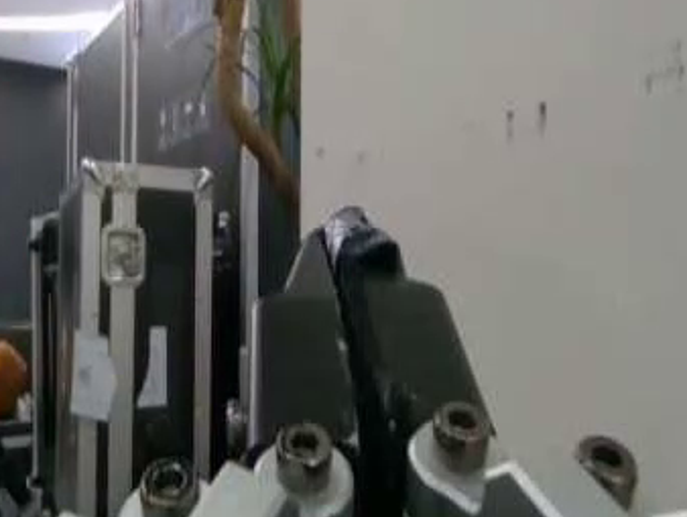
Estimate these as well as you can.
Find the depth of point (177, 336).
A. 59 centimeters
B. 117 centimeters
B
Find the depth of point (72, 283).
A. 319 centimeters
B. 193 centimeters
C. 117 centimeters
C
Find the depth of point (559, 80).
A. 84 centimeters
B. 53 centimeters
B
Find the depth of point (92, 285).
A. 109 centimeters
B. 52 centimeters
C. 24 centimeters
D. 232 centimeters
A
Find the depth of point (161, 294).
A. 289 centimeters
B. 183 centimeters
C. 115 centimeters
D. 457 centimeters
C
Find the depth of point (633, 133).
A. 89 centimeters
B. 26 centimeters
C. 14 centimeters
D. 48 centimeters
D
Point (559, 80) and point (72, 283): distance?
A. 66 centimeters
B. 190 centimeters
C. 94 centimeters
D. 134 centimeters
C
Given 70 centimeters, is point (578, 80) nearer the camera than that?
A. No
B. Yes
B
